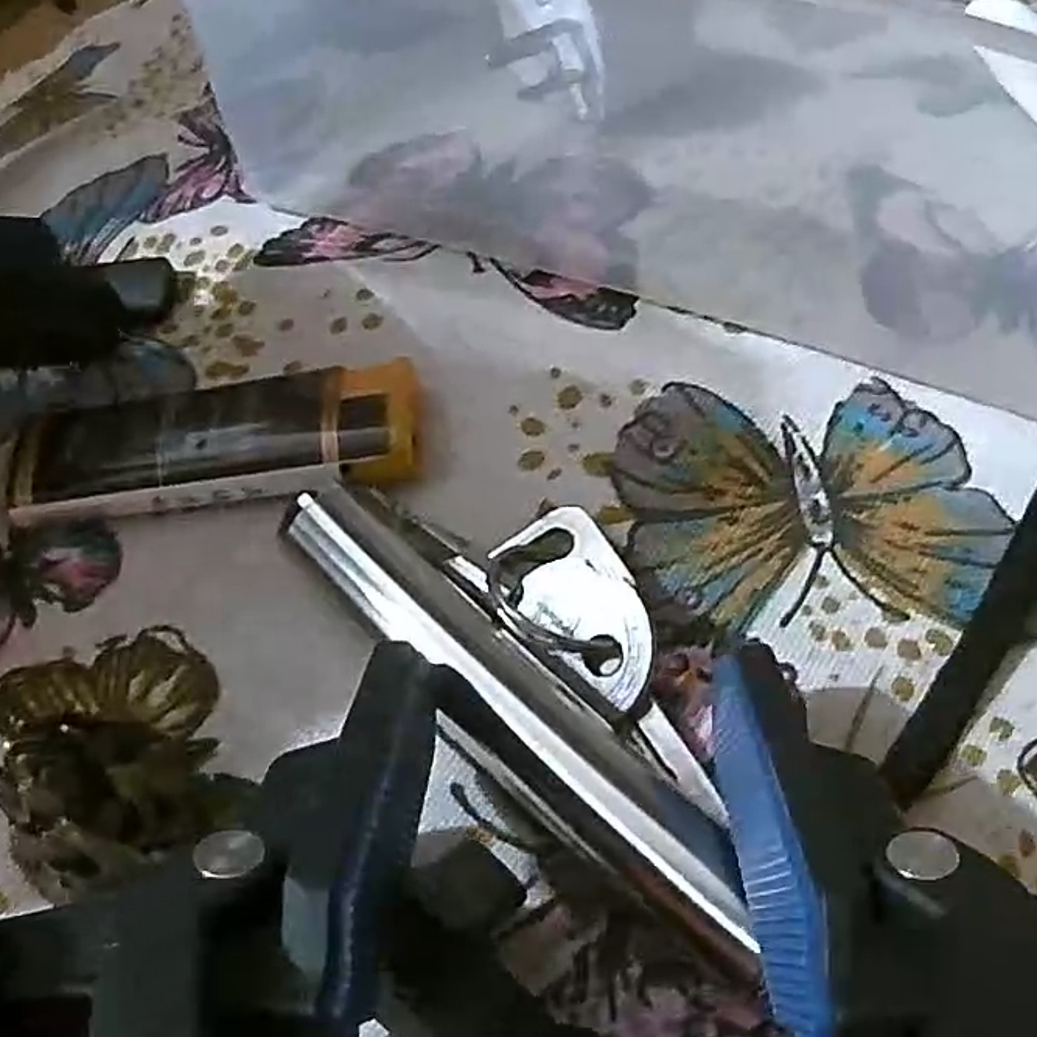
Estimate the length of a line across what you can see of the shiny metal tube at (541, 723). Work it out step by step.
Actual size ≈ 1.7 cm
Edge pixels: (488, 773), (576, 692)
Size in pixels = √((576 − 488)² + (773 − 692)²) = 120 px
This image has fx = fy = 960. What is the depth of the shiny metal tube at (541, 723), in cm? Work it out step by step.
Distance from the camera = focal length × actual size ÷ size in pixels = 960 × 1.7 ÷ 120 = 13.6 cm
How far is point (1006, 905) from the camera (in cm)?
6.8
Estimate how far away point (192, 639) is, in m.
0.14
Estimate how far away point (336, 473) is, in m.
0.16
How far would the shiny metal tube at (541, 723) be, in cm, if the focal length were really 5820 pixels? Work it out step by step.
Distance from the camera = focal length × actual size ÷ size in pixels = 5820 × 1.7 ÷ 120 = 82.5 cm
